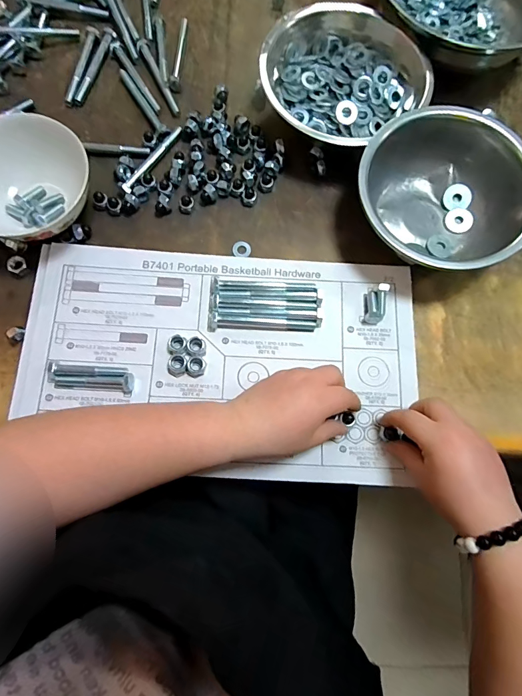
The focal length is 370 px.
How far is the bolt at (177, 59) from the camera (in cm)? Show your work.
Opposite edges: (184, 17), (173, 92)
Actual size ≈ 9.3 cm
Size in pixels = √((184 − 173)² + (92 − 17)²) = 76 px
Distance from the camera = focal length × actual size / size in pixels = 370 × 9.3 / 76 = 45.3 cm
